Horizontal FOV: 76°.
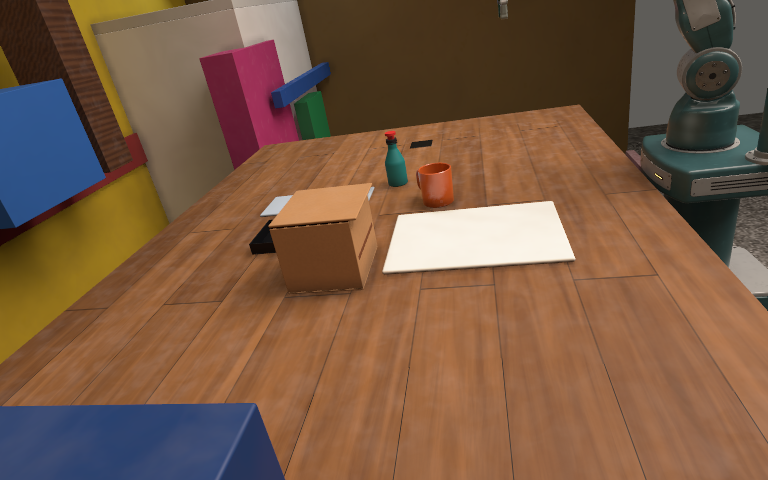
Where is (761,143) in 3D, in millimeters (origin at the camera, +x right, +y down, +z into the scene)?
(815, -208, 1058)

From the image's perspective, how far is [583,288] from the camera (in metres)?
0.860

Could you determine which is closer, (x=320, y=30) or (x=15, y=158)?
(x=15, y=158)

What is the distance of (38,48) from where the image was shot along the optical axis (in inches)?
68.62

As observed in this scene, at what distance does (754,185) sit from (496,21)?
2270mm

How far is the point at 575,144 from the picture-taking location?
5.030 ft

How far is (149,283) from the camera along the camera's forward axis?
3.813 ft

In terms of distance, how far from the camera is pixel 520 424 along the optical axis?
62.5cm

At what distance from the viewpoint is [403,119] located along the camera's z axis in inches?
132.01

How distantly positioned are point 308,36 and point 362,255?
8.607 ft

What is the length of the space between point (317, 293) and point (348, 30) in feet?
8.495

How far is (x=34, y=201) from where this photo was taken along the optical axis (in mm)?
1564

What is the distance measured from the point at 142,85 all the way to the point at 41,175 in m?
1.067

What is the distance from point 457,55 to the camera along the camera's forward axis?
3.113 m

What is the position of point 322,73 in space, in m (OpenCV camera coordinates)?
(-0.388, -1.052, 3.097)

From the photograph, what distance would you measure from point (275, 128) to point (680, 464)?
7.556 ft

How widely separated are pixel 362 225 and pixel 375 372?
34.6cm

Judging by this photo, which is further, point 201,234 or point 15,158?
point 15,158

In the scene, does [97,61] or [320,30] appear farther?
[320,30]

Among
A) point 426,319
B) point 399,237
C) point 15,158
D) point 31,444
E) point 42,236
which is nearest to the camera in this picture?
point 31,444

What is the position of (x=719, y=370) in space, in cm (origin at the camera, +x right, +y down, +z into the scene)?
(44.4, 17.3, 64.9)

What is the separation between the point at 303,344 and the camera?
2.791ft

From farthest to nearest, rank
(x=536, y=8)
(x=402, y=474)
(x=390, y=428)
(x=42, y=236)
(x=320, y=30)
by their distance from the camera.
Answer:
(x=320, y=30)
(x=536, y=8)
(x=42, y=236)
(x=390, y=428)
(x=402, y=474)
